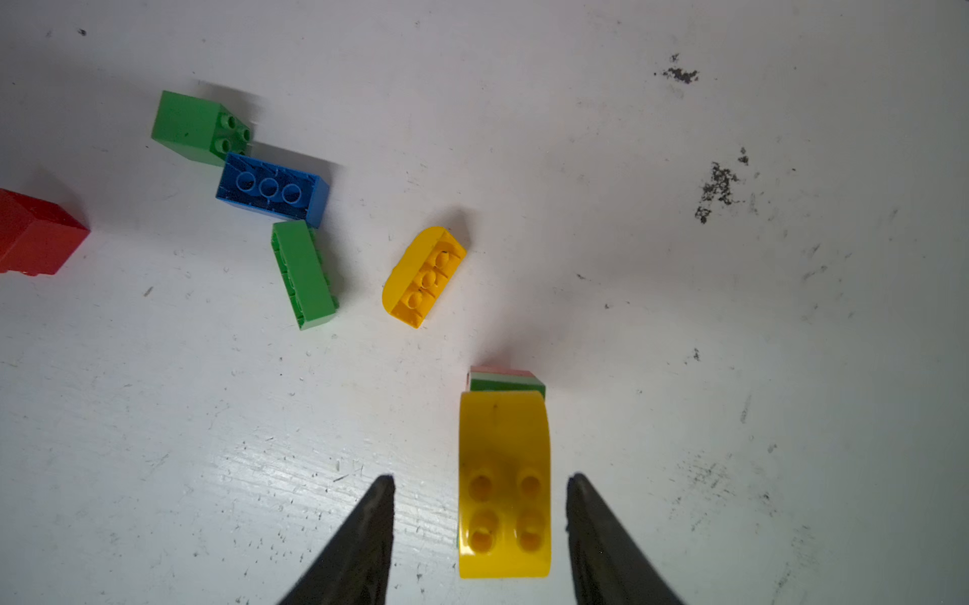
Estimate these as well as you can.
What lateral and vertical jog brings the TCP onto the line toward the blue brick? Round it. left 6 inches and up 2 inches
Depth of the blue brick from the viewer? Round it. 9 inches
